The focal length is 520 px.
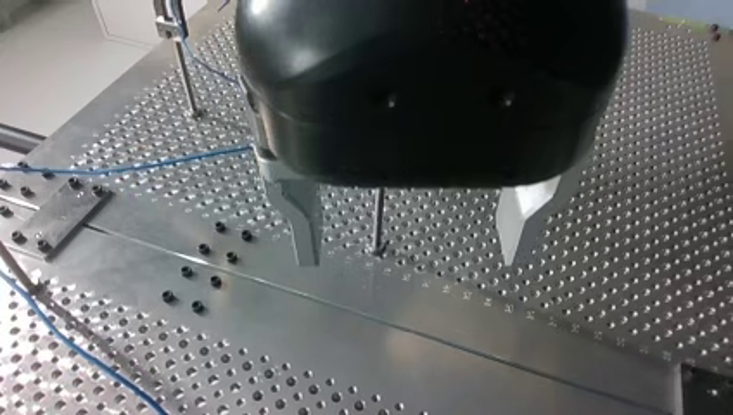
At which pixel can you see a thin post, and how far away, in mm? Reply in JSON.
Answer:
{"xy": [377, 218], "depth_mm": 497}

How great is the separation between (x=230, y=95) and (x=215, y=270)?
282 millimetres

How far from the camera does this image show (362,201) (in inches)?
22.62

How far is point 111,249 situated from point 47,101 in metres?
1.540

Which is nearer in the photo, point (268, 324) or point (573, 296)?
point (268, 324)

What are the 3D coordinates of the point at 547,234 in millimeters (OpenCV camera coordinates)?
(184, 11, 555)

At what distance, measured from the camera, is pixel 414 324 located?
1.574 ft

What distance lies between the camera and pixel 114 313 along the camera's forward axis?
0.470 meters

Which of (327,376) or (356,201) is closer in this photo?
(327,376)

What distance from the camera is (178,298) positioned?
0.483 meters

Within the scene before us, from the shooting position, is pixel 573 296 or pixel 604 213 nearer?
pixel 573 296

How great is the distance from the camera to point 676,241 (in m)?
0.555

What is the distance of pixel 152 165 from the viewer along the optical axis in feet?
1.925

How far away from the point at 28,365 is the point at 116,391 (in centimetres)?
8.2

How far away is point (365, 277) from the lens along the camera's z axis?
0.511 metres

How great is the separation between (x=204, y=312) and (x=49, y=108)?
1.612m

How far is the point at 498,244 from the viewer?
54.2 centimetres

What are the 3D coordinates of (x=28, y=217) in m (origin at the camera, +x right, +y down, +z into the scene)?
(-0.351, -0.007, 0.538)
